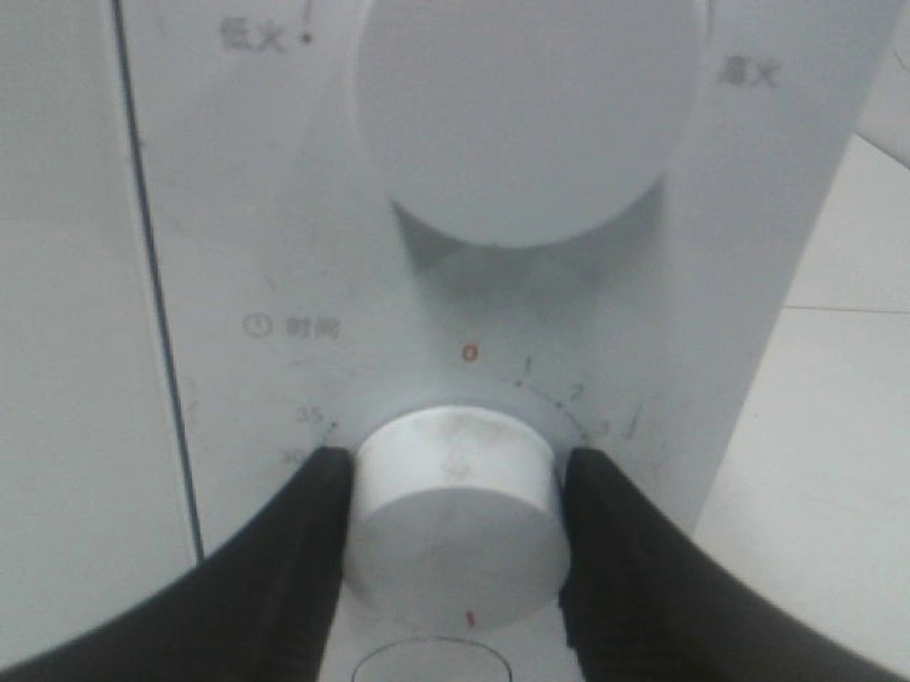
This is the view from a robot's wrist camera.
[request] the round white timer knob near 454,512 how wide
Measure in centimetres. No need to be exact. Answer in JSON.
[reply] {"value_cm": 3}
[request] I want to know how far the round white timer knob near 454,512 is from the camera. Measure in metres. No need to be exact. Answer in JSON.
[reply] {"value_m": 0.11}
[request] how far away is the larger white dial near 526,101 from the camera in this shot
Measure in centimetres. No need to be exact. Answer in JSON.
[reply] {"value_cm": 7}
